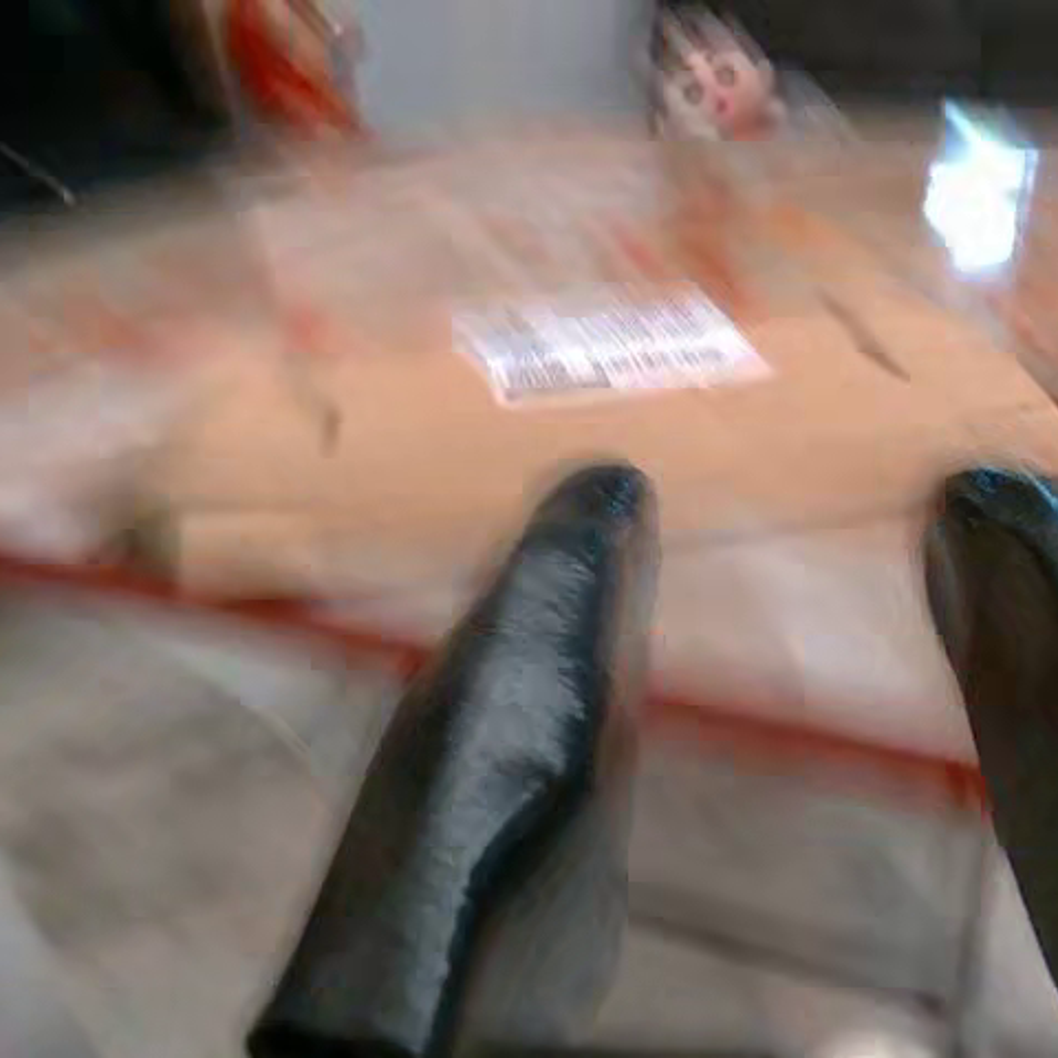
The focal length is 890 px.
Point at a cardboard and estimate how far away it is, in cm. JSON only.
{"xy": [333, 474], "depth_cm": 26.6}
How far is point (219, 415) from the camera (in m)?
0.296
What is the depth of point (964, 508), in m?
0.085
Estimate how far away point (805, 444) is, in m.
0.288
